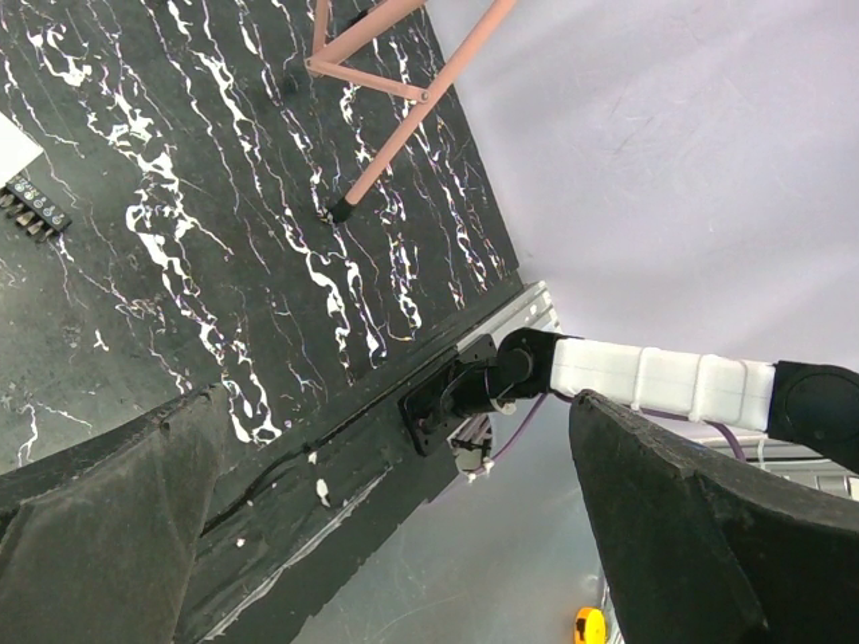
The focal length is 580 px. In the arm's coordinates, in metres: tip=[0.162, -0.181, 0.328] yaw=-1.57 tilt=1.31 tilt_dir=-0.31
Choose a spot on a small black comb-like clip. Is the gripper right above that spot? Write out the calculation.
Small black comb-like clip: pixel (31, 208)
Spot straight below the gripper: (6, 454)
Error right in the picture ≈ -0.016 m, ignoring height (the point only appears right of the landing spot because of the viewpoint)
Error up in the picture ≈ 0.156 m
Picture right, in the arm's axes = (cos(yaw), sin(yaw)) = (cos(-1.57), sin(-1.57)) = (0.001, -1.000)
Picture up, in the arm's axes = (-sin(yaw), cos(yaw)) = (1.000, 0.001)
Move = error right × picture right + error up × picture up = -0.016 × (0.001, -1.000) + 0.156 × (1.000, 0.001) = (0.156, 0.016) m
Goal = tip + move = (0.162, -0.181) + (0.156, 0.016) = (0.318, -0.165) m
Distance to move = √(0.156² + 0.016²) = 0.157 m
Lined up (within 0.02 m)? 0.157 ≥ 0.02, so no
